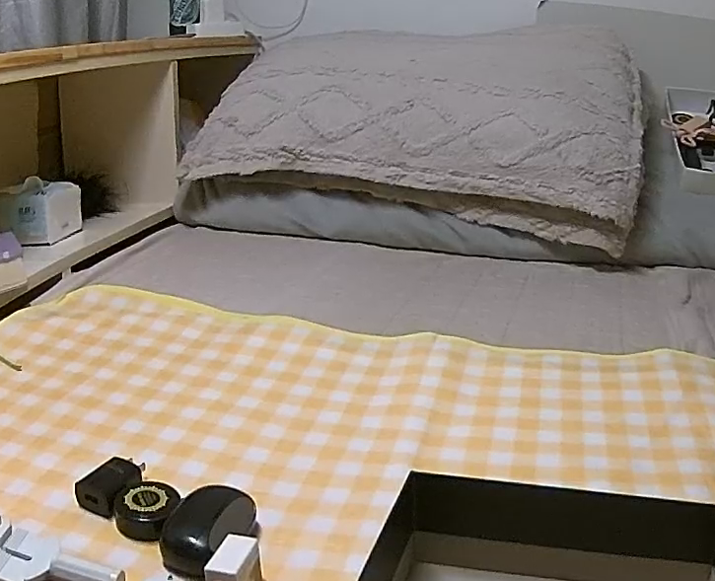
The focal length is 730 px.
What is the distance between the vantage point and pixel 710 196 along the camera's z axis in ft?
3.382

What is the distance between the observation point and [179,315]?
825 mm

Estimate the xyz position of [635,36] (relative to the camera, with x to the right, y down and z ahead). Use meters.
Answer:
(0.504, -0.499, 1.263)

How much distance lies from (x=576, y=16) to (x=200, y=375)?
1.007 m

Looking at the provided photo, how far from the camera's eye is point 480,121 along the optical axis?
1049 mm

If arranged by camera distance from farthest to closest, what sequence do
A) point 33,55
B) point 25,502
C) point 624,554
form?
point 33,55
point 25,502
point 624,554

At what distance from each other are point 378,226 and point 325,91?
229 millimetres

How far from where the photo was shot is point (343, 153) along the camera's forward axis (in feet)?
3.559

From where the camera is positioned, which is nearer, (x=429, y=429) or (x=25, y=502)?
(x=25, y=502)

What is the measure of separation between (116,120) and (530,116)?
69.3cm

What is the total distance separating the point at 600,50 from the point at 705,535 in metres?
0.950

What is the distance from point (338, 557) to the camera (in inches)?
17.85

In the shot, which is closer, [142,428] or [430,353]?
[142,428]

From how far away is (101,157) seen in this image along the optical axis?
1.251m

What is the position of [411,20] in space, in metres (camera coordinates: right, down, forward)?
(0.092, -0.534, 1.376)

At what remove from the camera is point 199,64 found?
1.367 metres

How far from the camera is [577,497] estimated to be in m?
0.400

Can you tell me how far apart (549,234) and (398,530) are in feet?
2.372

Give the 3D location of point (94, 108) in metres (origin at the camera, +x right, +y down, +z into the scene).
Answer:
(-0.470, -0.331, 1.223)

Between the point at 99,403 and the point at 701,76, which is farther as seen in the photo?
the point at 701,76

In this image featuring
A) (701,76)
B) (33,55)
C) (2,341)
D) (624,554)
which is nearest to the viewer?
(624,554)

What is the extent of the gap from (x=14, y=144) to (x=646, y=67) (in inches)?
44.81

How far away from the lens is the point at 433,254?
3.658 feet
